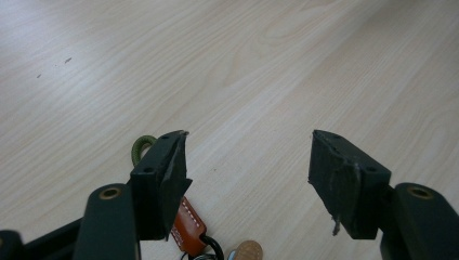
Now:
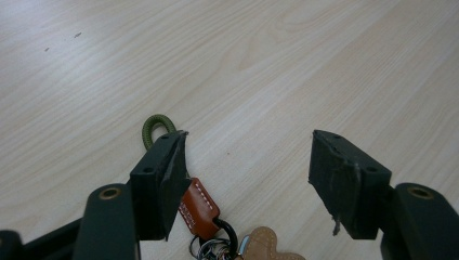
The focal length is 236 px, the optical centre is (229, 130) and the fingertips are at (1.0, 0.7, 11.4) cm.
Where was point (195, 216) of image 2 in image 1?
[183, 234]
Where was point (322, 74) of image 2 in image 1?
[304, 86]
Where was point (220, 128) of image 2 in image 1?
[206, 145]
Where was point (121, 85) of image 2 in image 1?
[111, 107]
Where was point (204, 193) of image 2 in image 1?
[191, 211]
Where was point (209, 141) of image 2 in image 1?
[196, 158]
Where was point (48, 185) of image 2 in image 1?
[43, 210]
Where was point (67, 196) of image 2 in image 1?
[62, 219]
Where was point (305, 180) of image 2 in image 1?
[289, 192]
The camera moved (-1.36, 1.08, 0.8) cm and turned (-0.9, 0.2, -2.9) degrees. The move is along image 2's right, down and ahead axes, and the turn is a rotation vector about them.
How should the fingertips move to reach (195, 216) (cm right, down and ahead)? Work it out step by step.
Match in image 1: (183, 234)
Lens distortion: small
Without the rotation = (183, 234) rotated by (0.9, -0.2, 2.9) degrees = (177, 227)
Shift in x = 177 - 195 = -18 px
Pixels from centre = 177 - 229 = -52 px
Depth = (focal length × move right - pixels from centre × move ahead) / shift = (236 × (-1.36) - (-52) × 0.8) / (-18) = (-320.96 - (-41.6)) / (-18) = -279.36 / (-18) = 15.5 cm
Right of the camera = (x - centre x) × depth / focal length = (195 - 229) × 15.5 / 236 = -2.2 cm
Down from the camera = (y - centre y) × depth / focal length = (216 - 130) × 15.5 / 236 = 5.6 cm
From the fingertips = (right, down, depth) - fingertips = (-2.2, 5.6, 15.5) - (1.0, 0.7, 11.4) = (-3.2, 4.9, 4.1) cm
Between the fingers? no
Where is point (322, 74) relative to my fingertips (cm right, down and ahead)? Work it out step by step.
Match in image 1: (304, 86)
Lens distortion: small
Without the rotation = (304, 86) rotated by (0.9, -0.2, 2.9) degrees = (306, 86)
Shift in x = 306 - 322 = -16 px
Pixels from centre = 306 - 229 = 77 px
Depth = (focal length × move right - pixels from centre × move ahead) / shift = (236 × (-1.36) - 77 × 0.8) / (-16) = (-320.96 - 61.6) / (-16) = -382.56 / (-16) = 23.9 cm
Right of the camera = (x - centre x) × depth / focal length = (322 - 229) × 23.9 / 236 = 9.4 cm
Down from the camera = (y - centre y) × depth / focal length = (74 - 130) × 23.9 / 236 = -5.7 cm
From the fingertips = (right, down, depth) - fingertips = (9.4, -5.7, 23.9) - (1.0, 0.7, 11.4) = (8.4, -6.4, 12.5) cm
Between the fingers? no
